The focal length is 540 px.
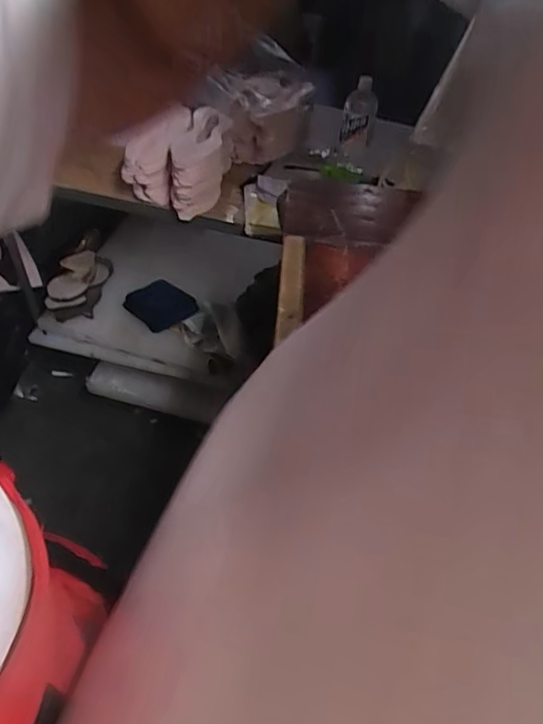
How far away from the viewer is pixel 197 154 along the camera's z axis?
43.12 inches

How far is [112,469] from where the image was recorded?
166.6 cm

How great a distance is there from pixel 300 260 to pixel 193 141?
0.54 m

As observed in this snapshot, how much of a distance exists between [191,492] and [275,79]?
117.9 cm

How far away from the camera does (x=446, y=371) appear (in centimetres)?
56.2

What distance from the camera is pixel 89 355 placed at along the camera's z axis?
4.746ft

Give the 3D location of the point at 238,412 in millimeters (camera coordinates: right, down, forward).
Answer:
(-36, 54, 586)

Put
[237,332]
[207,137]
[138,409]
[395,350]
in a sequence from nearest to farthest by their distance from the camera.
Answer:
[395,350] < [207,137] < [237,332] < [138,409]

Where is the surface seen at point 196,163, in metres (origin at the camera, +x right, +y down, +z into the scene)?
(-0.152, -0.403, 1.092)

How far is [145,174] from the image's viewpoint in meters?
1.10

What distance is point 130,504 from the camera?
5.494ft

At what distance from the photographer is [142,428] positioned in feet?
5.29

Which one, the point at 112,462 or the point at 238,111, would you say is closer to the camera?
the point at 238,111

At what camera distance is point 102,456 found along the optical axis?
1663mm

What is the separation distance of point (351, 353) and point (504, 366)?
0.508 feet

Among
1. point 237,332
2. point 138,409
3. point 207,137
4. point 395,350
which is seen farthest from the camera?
point 138,409

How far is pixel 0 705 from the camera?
0.907 feet

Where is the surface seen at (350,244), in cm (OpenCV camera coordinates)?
(11.9, -17.8, 81.2)

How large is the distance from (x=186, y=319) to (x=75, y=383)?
1.417 feet

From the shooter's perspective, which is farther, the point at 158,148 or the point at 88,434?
the point at 88,434

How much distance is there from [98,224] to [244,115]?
2.292ft

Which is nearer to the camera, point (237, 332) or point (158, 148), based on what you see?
point (158, 148)

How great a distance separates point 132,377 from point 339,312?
3.310 ft
